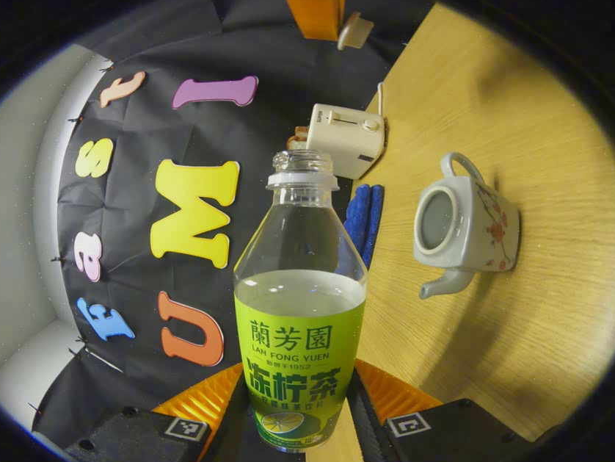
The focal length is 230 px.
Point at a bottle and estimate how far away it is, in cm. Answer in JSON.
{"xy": [299, 272], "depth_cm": 9.0}
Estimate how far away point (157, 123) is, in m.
0.554
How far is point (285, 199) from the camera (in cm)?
10.0
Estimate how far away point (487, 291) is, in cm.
13.3
